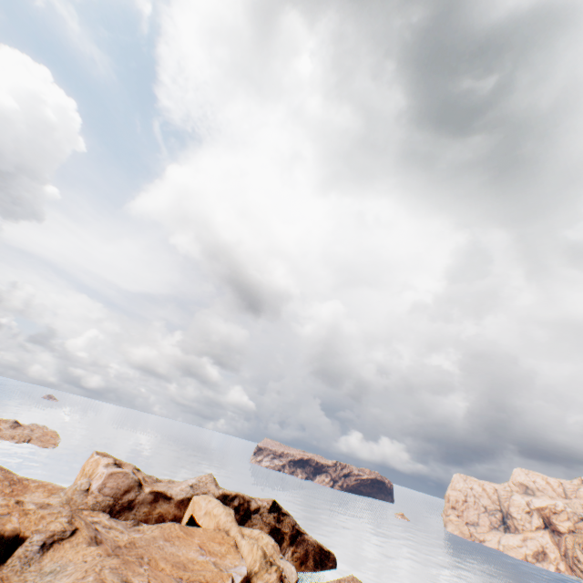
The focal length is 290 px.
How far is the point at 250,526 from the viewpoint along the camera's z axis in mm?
54562

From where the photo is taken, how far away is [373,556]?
251 feet

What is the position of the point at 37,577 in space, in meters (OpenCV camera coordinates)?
(-17.61, 19.89, 20.23)

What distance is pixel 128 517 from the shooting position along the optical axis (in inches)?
1677

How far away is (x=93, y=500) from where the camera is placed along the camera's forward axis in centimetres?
4150

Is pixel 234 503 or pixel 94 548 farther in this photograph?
pixel 234 503

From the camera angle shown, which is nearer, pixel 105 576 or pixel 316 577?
pixel 105 576

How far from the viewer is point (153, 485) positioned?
171ft

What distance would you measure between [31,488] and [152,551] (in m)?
26.0

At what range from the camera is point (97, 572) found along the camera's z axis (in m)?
18.4

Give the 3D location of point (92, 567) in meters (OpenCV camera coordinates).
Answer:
(-12.92, 17.89, 18.92)

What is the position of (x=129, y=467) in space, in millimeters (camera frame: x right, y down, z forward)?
(-33697, 36735, 60750)

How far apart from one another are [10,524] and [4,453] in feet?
248

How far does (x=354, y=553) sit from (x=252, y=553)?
52892 millimetres

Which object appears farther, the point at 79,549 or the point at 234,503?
the point at 234,503

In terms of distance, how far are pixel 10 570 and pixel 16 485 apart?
2856 centimetres

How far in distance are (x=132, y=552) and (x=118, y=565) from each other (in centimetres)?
1131

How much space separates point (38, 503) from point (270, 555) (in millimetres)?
29967

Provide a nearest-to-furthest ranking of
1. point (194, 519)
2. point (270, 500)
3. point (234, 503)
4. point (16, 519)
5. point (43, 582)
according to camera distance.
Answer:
point (43, 582) → point (16, 519) → point (194, 519) → point (234, 503) → point (270, 500)

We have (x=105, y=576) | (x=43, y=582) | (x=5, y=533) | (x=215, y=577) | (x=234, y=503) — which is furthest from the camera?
(x=234, y=503)

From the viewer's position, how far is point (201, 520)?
43.9 meters

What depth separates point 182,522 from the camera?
4609 centimetres

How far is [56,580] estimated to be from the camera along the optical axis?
19.6m
